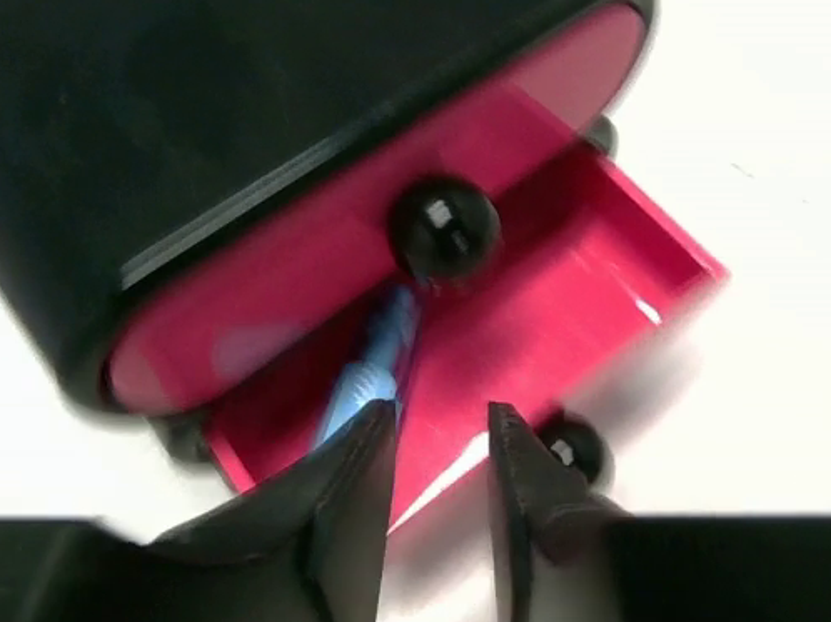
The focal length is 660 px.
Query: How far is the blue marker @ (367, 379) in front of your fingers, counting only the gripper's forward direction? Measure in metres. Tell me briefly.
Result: 0.047m along the approach axis.
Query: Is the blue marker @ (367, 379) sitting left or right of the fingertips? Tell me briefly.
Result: For the blue marker @ (367, 379), it's left.
